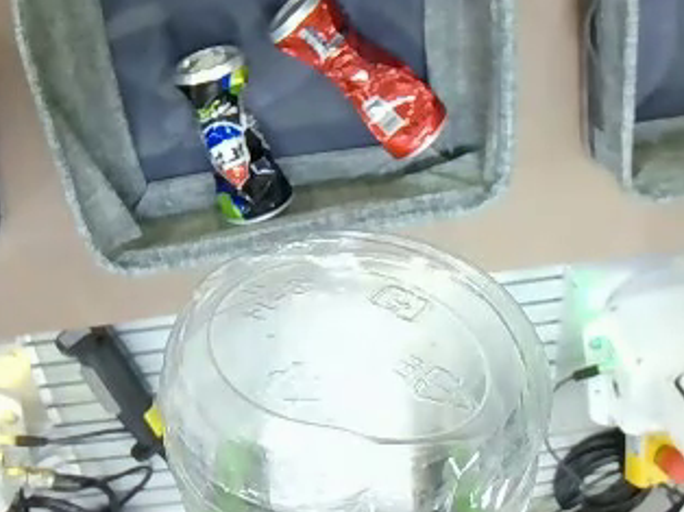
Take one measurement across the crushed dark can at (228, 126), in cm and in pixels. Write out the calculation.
Real span ≈ 12.0 cm
Opposite edges: (200, 49), (262, 219)
Span in pixels = sqrt((262 - 200)^2 + (219 - 49)^2) = 181 px
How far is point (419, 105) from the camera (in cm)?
50.0
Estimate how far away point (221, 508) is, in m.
0.096
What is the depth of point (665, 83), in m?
0.544
